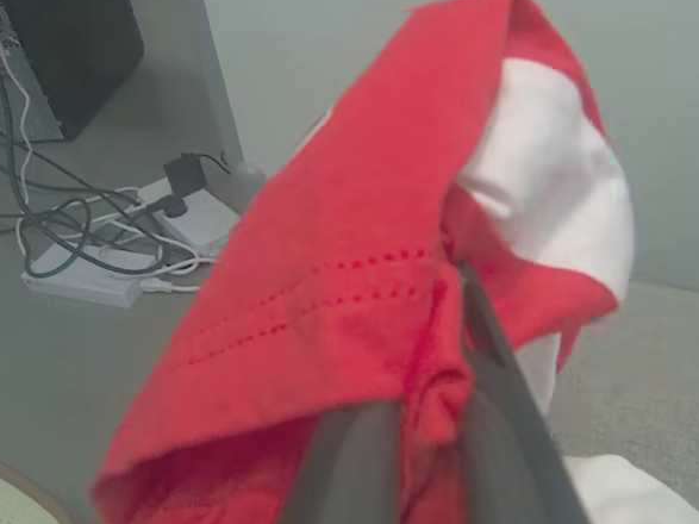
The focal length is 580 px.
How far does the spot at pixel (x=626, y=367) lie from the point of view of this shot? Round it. 29 centimetres
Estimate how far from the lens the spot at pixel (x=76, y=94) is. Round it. 146 centimetres
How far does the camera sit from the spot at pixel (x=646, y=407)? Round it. 27 centimetres
